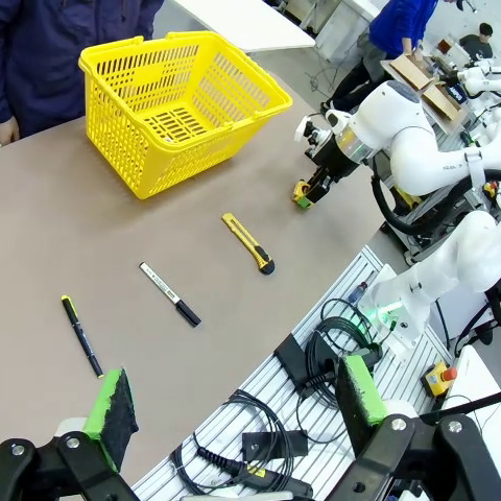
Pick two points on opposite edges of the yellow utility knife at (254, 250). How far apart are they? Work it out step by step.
Actual size ≈ 14.2 cm
Endpoints: (225, 214), (271, 271)
Apparent size = √((271 - 225)² + (271 - 214)²) = 73 px
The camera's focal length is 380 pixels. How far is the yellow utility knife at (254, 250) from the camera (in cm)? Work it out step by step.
Distance = focal length × actual size / apparent size = 380 × 14.2 / 73 = 73.9 cm
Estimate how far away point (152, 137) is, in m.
0.51
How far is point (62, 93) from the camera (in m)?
0.77
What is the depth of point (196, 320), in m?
0.60
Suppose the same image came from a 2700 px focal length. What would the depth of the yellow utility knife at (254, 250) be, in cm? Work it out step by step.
Distance = focal length × actual size / apparent size = 2700 × 14.2 / 73 = 525.2 cm
